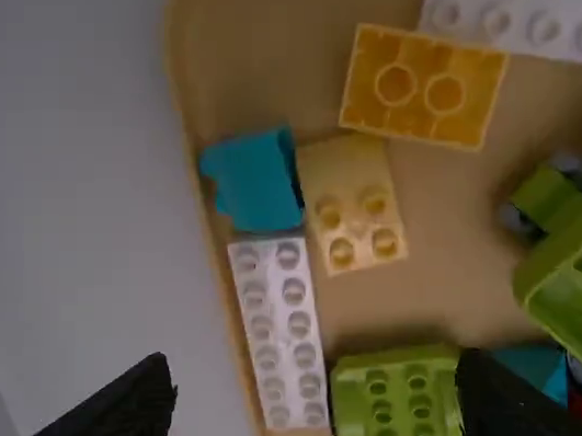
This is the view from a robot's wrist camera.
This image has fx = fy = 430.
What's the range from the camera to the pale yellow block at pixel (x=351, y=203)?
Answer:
Roughly 6.1 in.
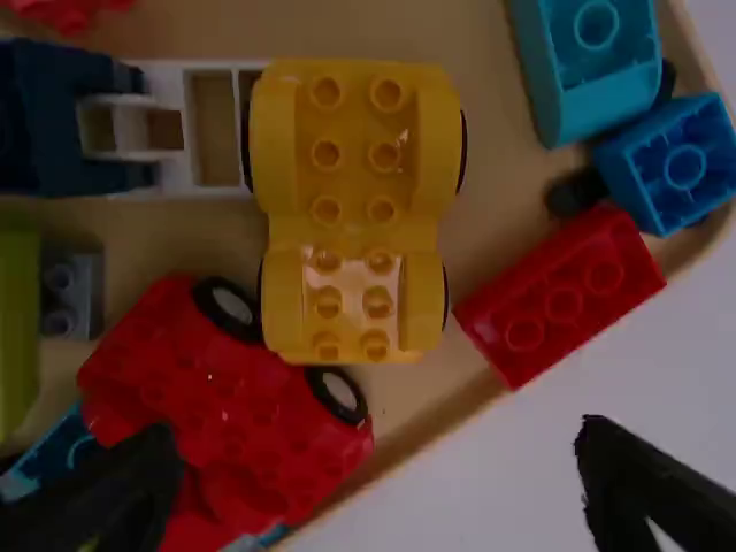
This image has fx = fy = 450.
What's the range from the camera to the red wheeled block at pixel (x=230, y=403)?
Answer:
Roughly 5.8 in.
